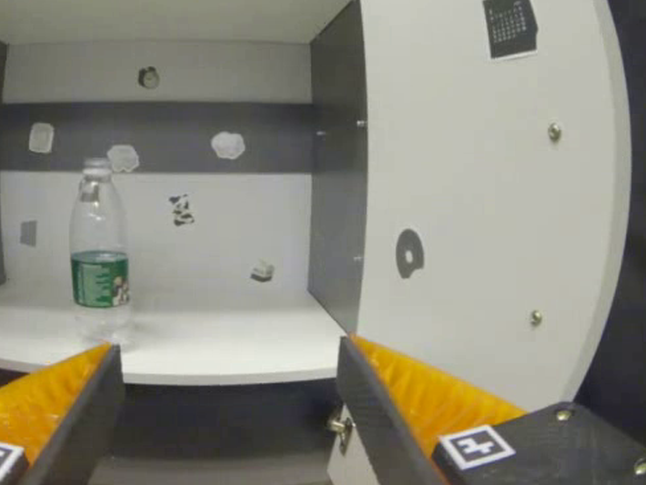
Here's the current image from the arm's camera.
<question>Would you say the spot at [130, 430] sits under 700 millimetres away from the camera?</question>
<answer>yes</answer>
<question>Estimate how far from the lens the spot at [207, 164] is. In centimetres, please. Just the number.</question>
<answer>59.2</answer>
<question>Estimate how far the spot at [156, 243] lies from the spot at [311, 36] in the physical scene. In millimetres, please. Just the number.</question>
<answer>426</answer>
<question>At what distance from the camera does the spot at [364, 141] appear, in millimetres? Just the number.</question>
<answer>433</answer>
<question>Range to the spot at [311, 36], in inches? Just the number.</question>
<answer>22.3</answer>
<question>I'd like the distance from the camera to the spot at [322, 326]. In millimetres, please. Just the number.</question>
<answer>523</answer>
